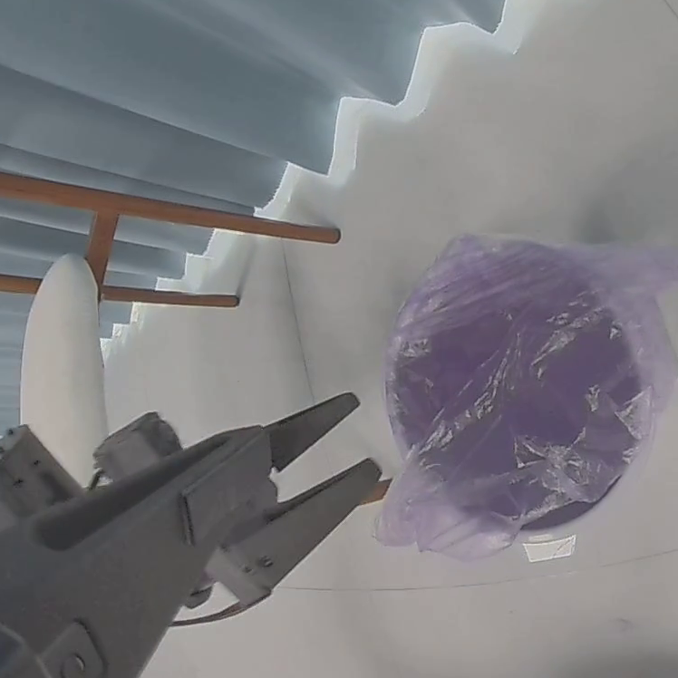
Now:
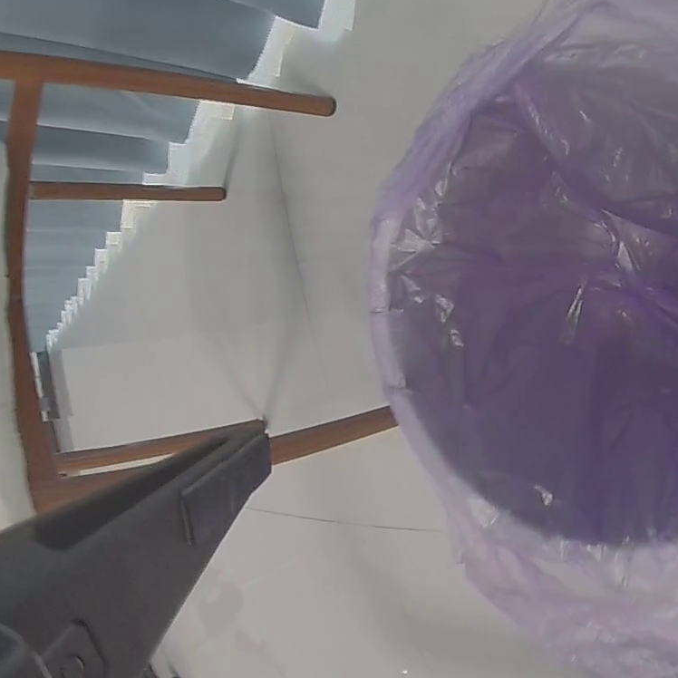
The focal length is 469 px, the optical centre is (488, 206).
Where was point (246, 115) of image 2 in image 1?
[262, 239]
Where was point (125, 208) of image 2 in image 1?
[135, 307]
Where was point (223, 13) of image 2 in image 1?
[246, 158]
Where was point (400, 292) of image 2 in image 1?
[406, 387]
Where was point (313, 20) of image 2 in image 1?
[323, 168]
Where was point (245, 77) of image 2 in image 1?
[262, 208]
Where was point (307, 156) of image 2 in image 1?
[314, 271]
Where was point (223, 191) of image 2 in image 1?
[236, 298]
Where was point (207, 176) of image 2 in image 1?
[220, 284]
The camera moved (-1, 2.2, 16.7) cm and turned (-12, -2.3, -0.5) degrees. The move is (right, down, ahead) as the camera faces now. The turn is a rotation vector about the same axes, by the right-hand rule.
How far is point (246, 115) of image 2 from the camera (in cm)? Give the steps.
In image 1: (262, 239)
Lens distortion: too large to triangulate
Estimated depth ≈ 79.0 cm
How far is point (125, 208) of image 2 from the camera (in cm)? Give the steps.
In image 1: (135, 307)
Lens distortion: too large to triangulate
Estimated depth ≈ 110.4 cm
